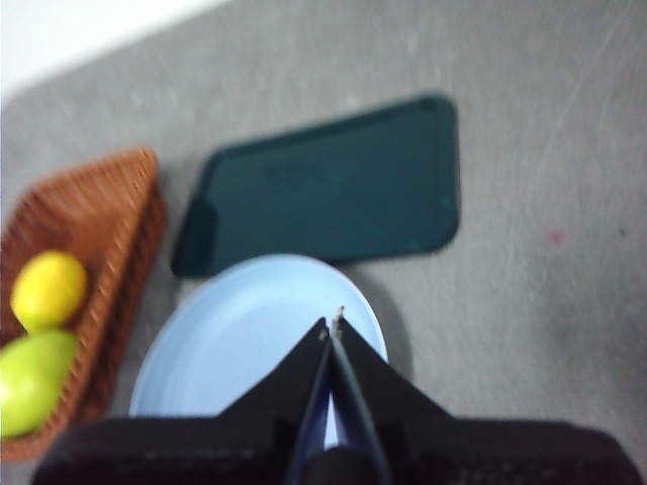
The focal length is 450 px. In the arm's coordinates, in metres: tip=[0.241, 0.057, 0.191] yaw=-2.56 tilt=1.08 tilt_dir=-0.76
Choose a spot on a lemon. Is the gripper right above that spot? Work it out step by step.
Lemon: at (51, 287)
Spot straight below the gripper: (458, 478)
Error right in the picture ≈ -0.332 m
Error up in the picture ≈ 0.172 m
Picture right, in the arm's axes = (cos(yaw), sin(yaw)) = (cos(-2.56), sin(-2.56)) = (-0.836, -0.549)
Picture up, in the arm's axes = (-sin(yaw), cos(yaw)) = (0.549, -0.836)
Move = error right × picture right + error up × picture up = -0.332 × (-0.836, -0.549) + 0.172 × (0.549, -0.836) = (0.372, 0.038) m
Target = tip + move = (0.241, 0.057) + (0.372, 0.038) = (0.613, 0.095) m
Distance to move = √(0.372² + 0.038²) = 0.374 m
Lined up (within 0.02 m)? 0.374 ≥ 0.02, so no
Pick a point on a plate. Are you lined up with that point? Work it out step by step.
Plate: at (241, 322)
Spot straight below the gripper: (458, 478)
Error right in the picture ≈ -0.153 m
Error up in the picture ≈ 0.124 m
Picture right, in the arm's axes = (cos(yaw), sin(yaw)) = (cos(-2.56), sin(-2.56)) = (-0.836, -0.549)
Picture up, in the arm's axes = (-sin(yaw), cos(yaw)) = (0.549, -0.836)
Move = error right × picture right + error up × picture up = -0.153 × (-0.836, -0.549) + 0.124 × (0.549, -0.836) = (0.196, -0.020) m
Target = tip + move = (0.241, 0.057) + (0.196, -0.020) = (0.437, 0.037) m
Distance to move = √(0.196² + (-0.020)²) = 0.197 m
Lined up (within 0.02 m)? 0.197 ≥ 0.02, so no
